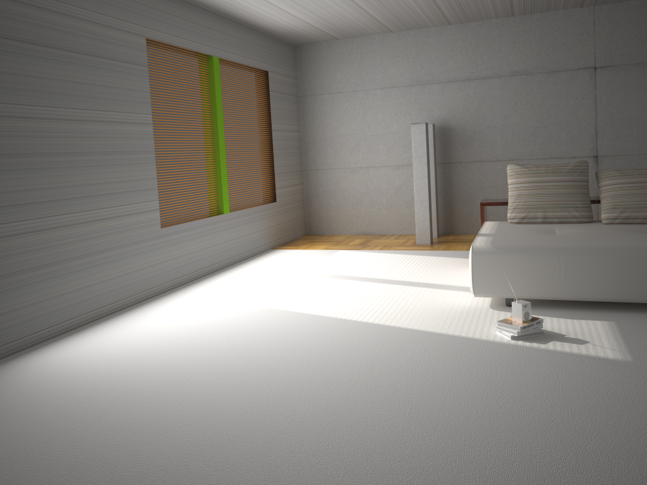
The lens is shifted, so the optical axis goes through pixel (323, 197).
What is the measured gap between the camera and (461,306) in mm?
4662

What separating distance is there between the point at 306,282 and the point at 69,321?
230 centimetres

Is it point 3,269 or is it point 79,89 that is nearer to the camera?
point 3,269

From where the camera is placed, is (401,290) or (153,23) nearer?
(401,290)

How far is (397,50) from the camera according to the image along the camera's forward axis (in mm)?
8601

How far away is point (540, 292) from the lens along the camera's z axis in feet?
14.5

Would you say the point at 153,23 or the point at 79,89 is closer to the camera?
the point at 79,89

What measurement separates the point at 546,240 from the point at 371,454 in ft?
9.14

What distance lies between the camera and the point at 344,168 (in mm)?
9075

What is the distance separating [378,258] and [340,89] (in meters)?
3.23

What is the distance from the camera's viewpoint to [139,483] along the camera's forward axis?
234cm

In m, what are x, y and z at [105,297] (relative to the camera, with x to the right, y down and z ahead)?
(-1.94, 0.88, 4.97)

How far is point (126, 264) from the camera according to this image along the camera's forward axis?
525cm

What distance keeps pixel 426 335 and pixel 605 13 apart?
587cm

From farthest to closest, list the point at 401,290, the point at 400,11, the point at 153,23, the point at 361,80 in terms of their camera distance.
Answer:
the point at 361,80 > the point at 400,11 > the point at 153,23 > the point at 401,290

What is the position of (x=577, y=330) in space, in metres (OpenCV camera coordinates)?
(1.78, 0.93, 3.91)

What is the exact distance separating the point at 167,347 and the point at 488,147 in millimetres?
5817

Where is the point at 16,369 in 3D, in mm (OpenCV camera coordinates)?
(-2070, 1160, 3768)

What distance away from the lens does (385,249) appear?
7.56m

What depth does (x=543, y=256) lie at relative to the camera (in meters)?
4.37

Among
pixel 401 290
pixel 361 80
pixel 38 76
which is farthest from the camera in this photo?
pixel 361 80

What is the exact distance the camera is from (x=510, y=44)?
8031 mm

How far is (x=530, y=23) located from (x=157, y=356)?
6769 mm
